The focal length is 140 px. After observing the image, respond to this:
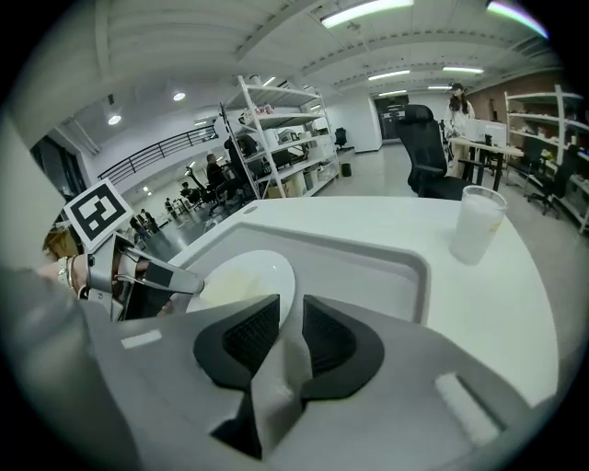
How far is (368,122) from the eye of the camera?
11.508 ft

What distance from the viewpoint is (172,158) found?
381.3 centimetres

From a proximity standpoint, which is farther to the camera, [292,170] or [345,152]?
[345,152]

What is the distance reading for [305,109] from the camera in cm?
220.8

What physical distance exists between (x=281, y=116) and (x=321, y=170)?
1093 millimetres

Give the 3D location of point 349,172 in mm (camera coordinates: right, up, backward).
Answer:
(1108, 1181, -2599)

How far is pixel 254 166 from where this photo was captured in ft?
6.54

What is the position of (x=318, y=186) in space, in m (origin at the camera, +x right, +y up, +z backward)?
(0.390, 0.714, -2.162)

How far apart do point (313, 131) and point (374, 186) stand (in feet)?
4.34

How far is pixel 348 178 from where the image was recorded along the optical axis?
2.53 metres

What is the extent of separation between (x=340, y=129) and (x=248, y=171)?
4.15 m

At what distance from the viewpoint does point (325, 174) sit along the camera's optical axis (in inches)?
88.77

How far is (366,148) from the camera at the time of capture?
4039 mm

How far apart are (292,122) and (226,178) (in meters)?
1.54

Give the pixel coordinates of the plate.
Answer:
(244,277)

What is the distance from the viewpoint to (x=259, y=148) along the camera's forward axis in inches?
62.85
